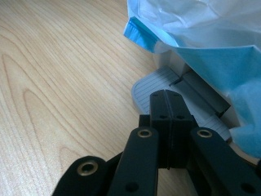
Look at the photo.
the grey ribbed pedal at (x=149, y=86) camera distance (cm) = 11.2
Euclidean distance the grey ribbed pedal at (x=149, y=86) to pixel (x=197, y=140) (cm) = 5.4
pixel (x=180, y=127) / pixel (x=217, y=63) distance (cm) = 3.0
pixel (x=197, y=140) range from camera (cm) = 6.6
